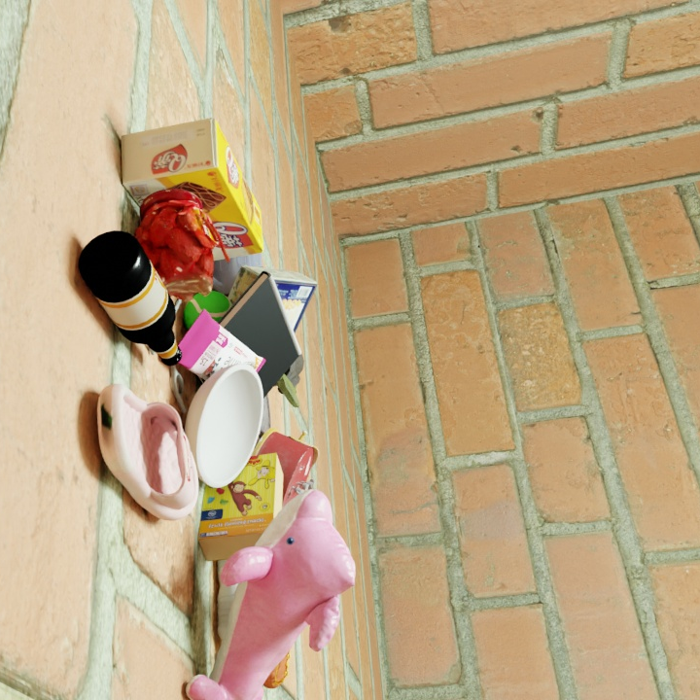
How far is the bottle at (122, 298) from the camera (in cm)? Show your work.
Edges: (95, 237), (174, 365)
Physical size ≈ 14.4 cm
Size in pixels = √((174 − 95)² + (365 − 237)²) = 150 px
Focal length ≈ 890 px
Distance from the camera = focal length × physical size / size in pixels = 890 × 14.4 / 150 = 85.4 cm
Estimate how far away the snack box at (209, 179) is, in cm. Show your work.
Edges: (124, 188), (250, 188)
Physical size ≈ 14.8 cm
Size in pixels = 250 − 124 = 126 px
Distance from the camera = focal length × physical size / size in pixels = 890 × 14.8 / 126 = 104.5 cm
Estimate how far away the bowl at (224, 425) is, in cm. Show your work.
Edges: (245, 364), (207, 486)
Physical size ≈ 15.1 cm
Size in pixels = √((245 − 207)² + (486 − 364)²) = 128 px
Distance from the camera = focal length × physical size / size in pixels = 890 × 15.1 / 128 = 105.0 cm
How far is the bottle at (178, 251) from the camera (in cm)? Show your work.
Edges: (153, 192), (209, 292)
Physical size ≈ 12.2 cm
Size in pixels = √((209 − 153)² + (292 − 192)²) = 115 px
Distance from the camera = focal length × physical size / size in pixels = 890 × 12.2 / 115 = 94.4 cm
